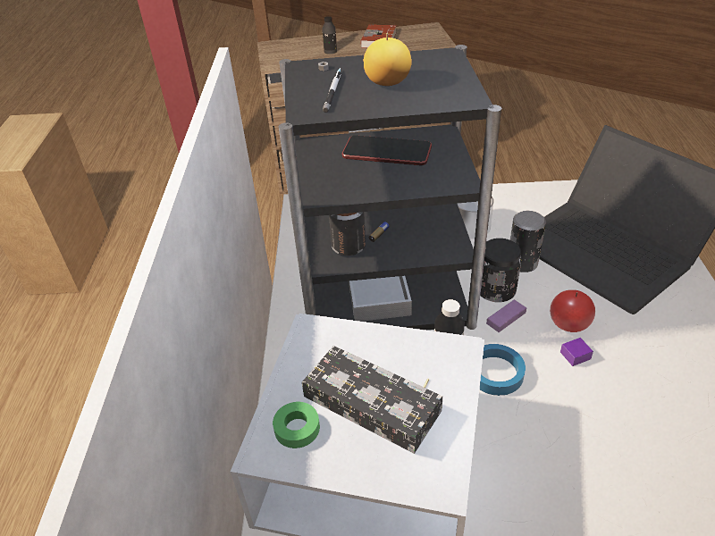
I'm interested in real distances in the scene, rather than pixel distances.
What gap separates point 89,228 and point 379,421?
2.024 metres

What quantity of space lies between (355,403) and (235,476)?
0.618ft

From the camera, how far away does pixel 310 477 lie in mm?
826

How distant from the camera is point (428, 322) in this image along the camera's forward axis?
1220 mm

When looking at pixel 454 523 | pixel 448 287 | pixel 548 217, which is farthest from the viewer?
pixel 548 217

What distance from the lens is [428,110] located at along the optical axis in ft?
3.046

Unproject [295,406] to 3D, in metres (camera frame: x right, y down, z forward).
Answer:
(-0.088, 0.197, 0.891)

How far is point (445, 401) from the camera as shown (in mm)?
907

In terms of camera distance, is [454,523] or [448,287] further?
[448,287]

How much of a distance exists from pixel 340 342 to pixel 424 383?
0.511 ft

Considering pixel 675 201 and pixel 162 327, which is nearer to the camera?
pixel 162 327

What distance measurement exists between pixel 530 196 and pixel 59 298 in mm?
1784

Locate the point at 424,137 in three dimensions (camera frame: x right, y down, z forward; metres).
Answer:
(0.126, -0.244, 1.166)

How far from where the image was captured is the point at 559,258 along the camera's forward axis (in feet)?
4.434

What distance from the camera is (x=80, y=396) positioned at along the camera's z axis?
201.4 cm

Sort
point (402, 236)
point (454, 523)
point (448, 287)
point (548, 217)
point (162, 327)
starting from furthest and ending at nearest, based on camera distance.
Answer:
point (548, 217), point (448, 287), point (402, 236), point (454, 523), point (162, 327)

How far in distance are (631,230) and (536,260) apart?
25.7 centimetres

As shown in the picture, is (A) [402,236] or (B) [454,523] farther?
(A) [402,236]

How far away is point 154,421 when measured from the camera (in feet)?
2.629

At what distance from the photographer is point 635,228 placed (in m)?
1.396

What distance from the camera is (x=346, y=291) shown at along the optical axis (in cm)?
129.8

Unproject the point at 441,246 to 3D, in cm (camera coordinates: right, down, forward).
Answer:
(15.5, -4.1, 116.0)

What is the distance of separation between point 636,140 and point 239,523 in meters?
1.174
